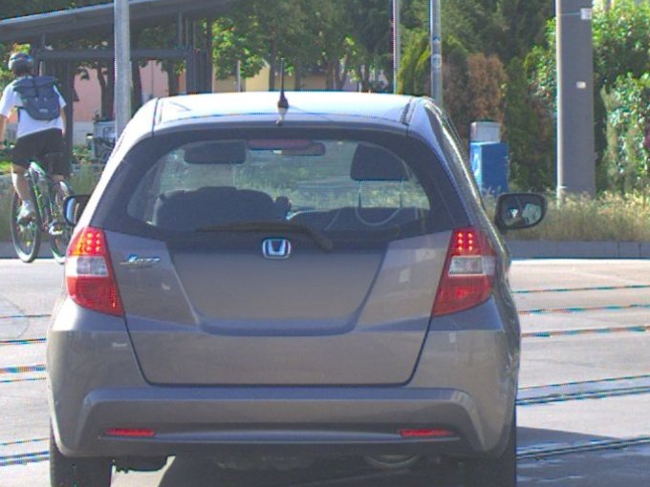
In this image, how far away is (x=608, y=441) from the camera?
14.4 meters

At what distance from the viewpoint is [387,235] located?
40.6 ft

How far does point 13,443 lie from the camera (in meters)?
14.3

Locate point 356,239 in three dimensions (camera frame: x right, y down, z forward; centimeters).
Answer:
(12, -1, 1239)

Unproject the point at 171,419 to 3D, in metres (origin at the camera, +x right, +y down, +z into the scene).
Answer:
(-0.52, 0.59, 11.00)

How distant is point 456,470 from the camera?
1089cm

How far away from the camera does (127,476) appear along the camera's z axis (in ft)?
36.1

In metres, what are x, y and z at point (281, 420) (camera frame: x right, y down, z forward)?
(-0.14, 0.58, 10.83)

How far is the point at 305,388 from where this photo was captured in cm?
1086

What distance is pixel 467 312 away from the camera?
435 inches

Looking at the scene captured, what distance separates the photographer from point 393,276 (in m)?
10.8

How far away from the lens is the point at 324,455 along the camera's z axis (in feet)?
35.7
